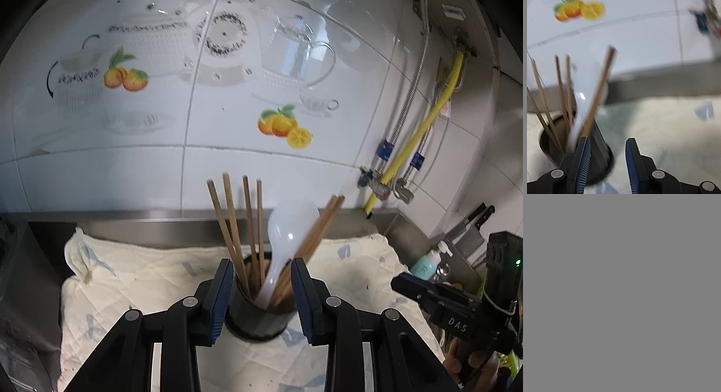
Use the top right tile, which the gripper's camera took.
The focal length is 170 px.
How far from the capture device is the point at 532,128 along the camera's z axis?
421 mm

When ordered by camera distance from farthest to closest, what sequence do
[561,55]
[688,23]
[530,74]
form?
[530,74] > [561,55] > [688,23]

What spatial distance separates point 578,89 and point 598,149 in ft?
0.339

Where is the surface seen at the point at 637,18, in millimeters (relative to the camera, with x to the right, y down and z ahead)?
(28, -146, 285)

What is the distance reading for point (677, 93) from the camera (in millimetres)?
355

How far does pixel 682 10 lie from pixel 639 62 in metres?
0.139

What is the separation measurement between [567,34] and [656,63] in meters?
0.192

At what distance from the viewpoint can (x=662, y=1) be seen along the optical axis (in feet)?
0.863

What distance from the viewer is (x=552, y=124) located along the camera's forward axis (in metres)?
0.278

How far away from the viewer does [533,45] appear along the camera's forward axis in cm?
31.8

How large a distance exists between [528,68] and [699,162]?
0.425 m

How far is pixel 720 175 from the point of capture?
237mm

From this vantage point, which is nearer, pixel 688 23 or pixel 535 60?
pixel 688 23

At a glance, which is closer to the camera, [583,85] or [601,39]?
[583,85]

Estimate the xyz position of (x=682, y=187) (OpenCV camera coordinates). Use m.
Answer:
(0.030, 0.044, 0.070)

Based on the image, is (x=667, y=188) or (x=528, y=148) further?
(x=528, y=148)

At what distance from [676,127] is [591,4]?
297 mm

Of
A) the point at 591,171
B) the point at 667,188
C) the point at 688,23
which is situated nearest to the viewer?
the point at 667,188

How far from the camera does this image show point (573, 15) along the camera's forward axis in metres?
0.282

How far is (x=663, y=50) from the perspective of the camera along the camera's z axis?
0.325m

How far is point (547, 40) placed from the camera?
0.313 meters

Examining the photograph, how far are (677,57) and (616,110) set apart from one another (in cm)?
17.8

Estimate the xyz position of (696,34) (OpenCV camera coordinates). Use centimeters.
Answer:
(14.8, -12.4, 29.8)
